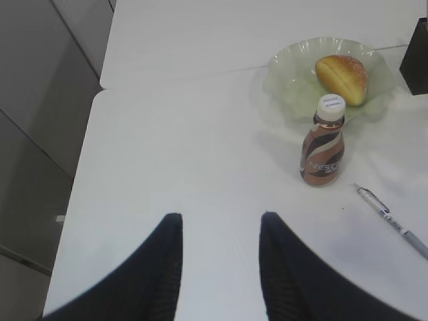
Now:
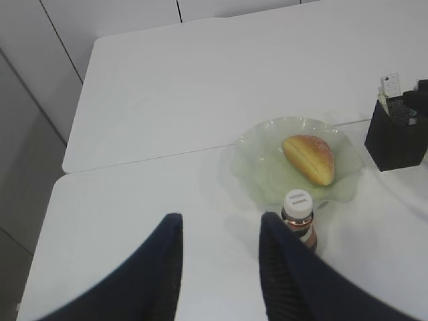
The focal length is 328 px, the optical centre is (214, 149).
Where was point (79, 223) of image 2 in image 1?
[119, 133]
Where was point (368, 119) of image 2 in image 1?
[406, 44]
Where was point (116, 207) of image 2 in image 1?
[152, 120]
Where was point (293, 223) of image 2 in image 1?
[324, 126]
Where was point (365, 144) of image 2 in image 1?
[400, 69]
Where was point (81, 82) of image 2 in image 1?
[112, 10]
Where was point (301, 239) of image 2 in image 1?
[330, 143]
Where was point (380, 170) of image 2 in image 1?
[413, 94]
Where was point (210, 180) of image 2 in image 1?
[241, 99]
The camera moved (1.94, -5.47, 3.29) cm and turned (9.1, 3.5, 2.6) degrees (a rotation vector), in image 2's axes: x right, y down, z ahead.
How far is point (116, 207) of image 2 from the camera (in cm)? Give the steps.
Same point in image 1: (152, 120)
Lens distortion: small
Corrected for the turn = (152, 120) rotated by (-9.1, -3.5, -2.6) degrees = (131, 176)
Disparity in y = 176 - 207 = -31 px
Pixels from centre = 176 - 149 = 27 px
Depth = (focal length * move down - pixels from centre * move ahead) / disparity = (328 * (-5.47) - 27 * 3.29) / (-31) = (-1794.16 - 88.83) / (-31) = -1882.99 / (-31) = 60.7 cm
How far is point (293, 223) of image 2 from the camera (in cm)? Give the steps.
Same point in image 1: (324, 126)
Lens distortion: small
Corrected for the turn = (324, 126) rotated by (-9.1, -3.5, -2.6) degrees = (302, 174)
Disparity in y = 174 - 223 = -49 px
Pixels from centre = 174 - 149 = 25 px
Depth = (focal length * move down - pixels from centre * move ahead) / disparity = (328 * (-5.47) - 25 * 3.29) / (-49) = (-1794.16 - 82.25) / (-49) = -1876.41 / (-49) = 38.3 cm
